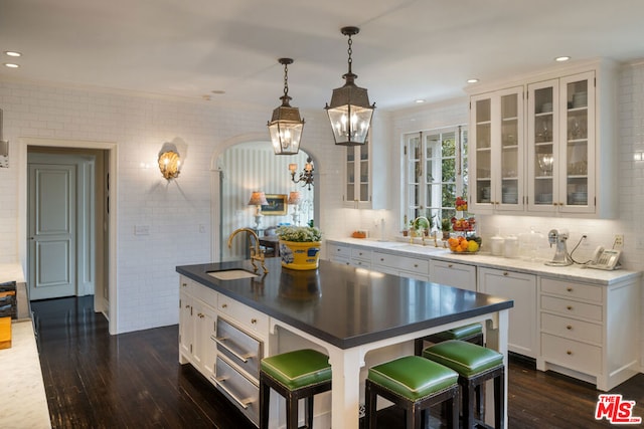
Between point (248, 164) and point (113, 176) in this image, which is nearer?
point (113, 176)

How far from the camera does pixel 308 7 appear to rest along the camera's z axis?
290cm

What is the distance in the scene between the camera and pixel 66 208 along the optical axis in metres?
6.88

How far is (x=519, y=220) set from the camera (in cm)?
486

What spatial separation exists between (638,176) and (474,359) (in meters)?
2.69

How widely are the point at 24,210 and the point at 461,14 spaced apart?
444 cm

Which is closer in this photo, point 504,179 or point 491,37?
point 491,37

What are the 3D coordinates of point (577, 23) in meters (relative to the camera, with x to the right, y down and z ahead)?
(1.73, -1.30, 3.14)

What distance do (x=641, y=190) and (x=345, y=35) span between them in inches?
112

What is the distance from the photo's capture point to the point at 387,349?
3.00 m

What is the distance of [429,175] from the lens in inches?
241

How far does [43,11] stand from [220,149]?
293 centimetres

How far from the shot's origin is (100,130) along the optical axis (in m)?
5.03

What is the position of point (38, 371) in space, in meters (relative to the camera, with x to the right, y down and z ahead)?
(-0.95, 0.53, 1.56)

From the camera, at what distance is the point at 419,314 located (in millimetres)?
2367

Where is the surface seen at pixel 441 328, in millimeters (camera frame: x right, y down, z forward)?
(612, 584, 2379)

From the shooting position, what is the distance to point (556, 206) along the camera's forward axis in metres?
4.18

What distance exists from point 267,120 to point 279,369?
424 centimetres

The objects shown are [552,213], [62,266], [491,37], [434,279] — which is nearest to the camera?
[491,37]

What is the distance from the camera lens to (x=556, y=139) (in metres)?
4.18

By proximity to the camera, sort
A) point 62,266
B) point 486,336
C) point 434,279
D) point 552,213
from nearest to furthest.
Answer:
point 486,336 < point 552,213 < point 434,279 < point 62,266

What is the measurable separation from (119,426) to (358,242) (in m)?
3.80

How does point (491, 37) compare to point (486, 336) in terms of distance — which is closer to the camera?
point (486, 336)
